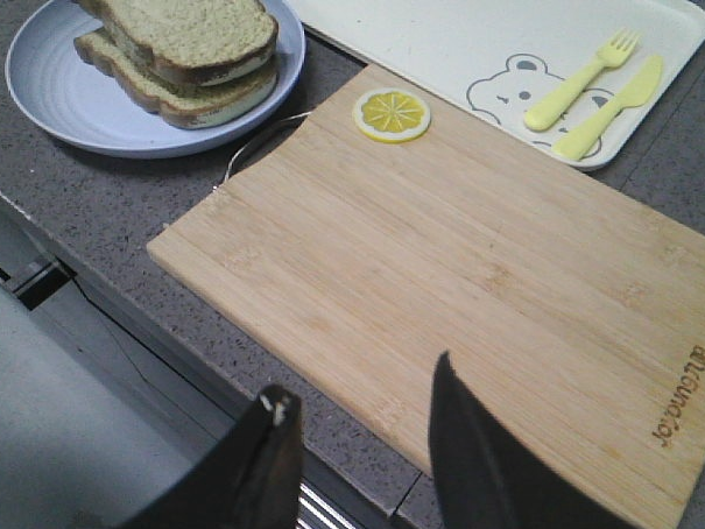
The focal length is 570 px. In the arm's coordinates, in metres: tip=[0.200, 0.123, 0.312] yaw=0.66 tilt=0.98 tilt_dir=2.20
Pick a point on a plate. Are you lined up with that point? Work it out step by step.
Plate: at (73, 101)
Where the gripper would land, going straight down: below the picture
Gap right in the picture ~ -0.213 m
Gap up in the picture ~ 0.325 m
Picture right, in the arm's axes = (cos(yaw), sin(yaw)) = (cos(0.66), sin(0.66)) = (0.790, 0.613)
Picture up, in the arm's axes = (-sin(yaw), cos(yaw)) = (-0.613, 0.790)
Move = gap right * picture right + gap up * picture up = -0.213 * (0.790, 0.613) + 0.325 * (-0.613, 0.790) = (-0.367, 0.126) m
New position = tip + move = (0.200, 0.123) + (-0.367, 0.126) = (-0.167, 0.249) m
Distance to move = sqrt((-0.367)**2 + 0.126**2) = 0.388 m
Lined up (within 0.02 m)? 0.388 >= 0.02, so no
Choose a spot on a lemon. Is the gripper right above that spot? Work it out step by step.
Lemon: at (390, 115)
Where the gripper would land, going straight down: below the picture
Gap right in the picture ~ 0.032 m
Gap up in the picture ~ 0.301 m
Picture right, in the arm's axes = (cos(yaw), sin(yaw)) = (cos(0.66), sin(0.66)) = (0.790, 0.613)
Picture up, in the arm's axes = (-sin(yaw), cos(yaw)) = (-0.613, 0.790)
Move = gap right * picture right + gap up * picture up = 0.032 * (0.790, 0.613) + 0.301 * (-0.613, 0.790) = (-0.159, 0.257) m
New position = tip + move = (0.200, 0.123) + (-0.159, 0.257) = (0.041, 0.380) m
Distance to move = sqrt((-0.159)**2 + 0.257**2) = 0.302 m
Lined up (within 0.02 m)? 0.302 >= 0.02, so no
